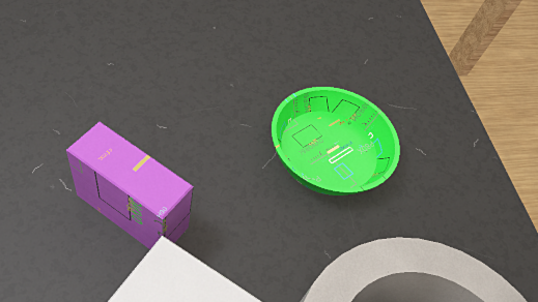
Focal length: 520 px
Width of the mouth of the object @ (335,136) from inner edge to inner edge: 68 millimetres
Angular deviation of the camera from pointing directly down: 37 deg
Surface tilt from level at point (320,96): 69 deg
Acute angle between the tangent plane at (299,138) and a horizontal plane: 0 deg
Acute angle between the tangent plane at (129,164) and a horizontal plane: 0 deg
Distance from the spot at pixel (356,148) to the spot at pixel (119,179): 145 millimetres
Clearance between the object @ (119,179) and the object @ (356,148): 60 millimetres
